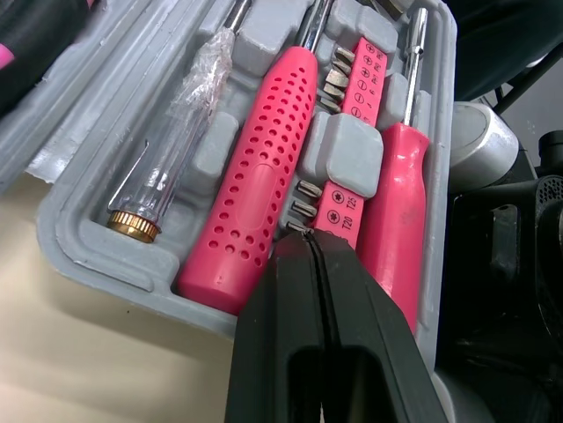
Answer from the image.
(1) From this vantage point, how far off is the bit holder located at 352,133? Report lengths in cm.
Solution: Looks like 11.9 cm.
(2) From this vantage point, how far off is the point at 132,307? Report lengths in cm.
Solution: Looks like 9.1 cm.
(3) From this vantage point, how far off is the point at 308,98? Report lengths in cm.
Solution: Looks like 11.9 cm.
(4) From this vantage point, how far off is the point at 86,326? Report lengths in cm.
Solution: Looks like 8.8 cm.
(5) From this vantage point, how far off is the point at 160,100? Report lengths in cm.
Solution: Looks like 9.9 cm.
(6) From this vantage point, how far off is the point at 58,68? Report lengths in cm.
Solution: Looks like 9.3 cm.
